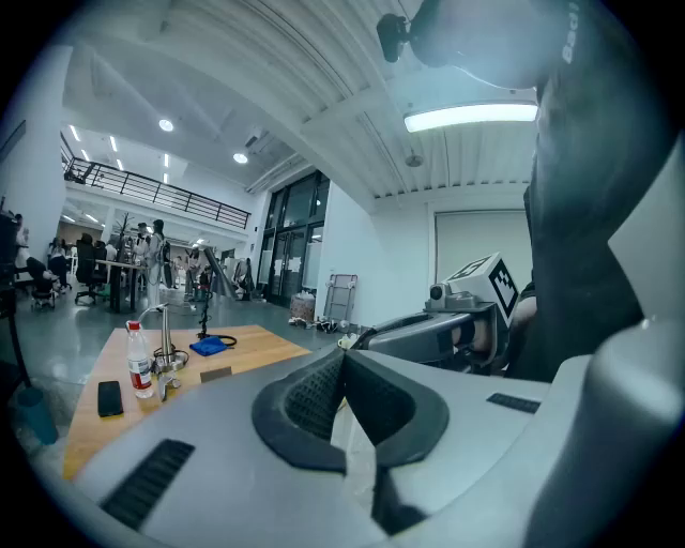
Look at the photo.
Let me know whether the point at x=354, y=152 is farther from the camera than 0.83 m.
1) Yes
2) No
1
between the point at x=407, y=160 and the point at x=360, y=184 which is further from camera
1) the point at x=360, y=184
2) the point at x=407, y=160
1
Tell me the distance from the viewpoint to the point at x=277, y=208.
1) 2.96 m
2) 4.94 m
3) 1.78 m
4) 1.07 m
2
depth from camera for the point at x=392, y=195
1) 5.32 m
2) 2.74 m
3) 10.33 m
2
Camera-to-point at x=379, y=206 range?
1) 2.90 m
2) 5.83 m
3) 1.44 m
1
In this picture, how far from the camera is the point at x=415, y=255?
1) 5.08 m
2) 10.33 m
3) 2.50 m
3
